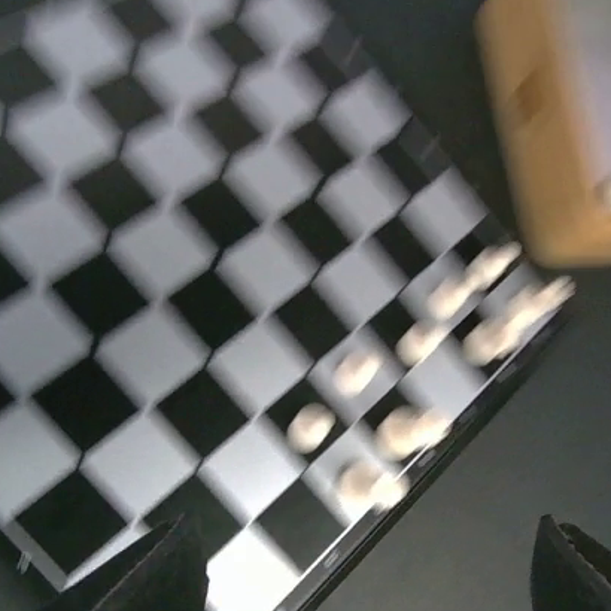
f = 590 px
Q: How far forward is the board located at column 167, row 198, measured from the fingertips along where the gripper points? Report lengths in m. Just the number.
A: 0.185
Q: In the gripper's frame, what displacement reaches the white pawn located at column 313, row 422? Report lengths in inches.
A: left: 1.0, down: 2.6 and forward: 5.6
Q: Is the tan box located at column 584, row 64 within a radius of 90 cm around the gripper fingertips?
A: yes
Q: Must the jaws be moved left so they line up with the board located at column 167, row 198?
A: yes
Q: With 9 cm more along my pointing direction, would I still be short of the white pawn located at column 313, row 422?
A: yes
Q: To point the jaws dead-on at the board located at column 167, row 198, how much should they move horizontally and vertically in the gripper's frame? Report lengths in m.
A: left: 0.091 and up: 0.021
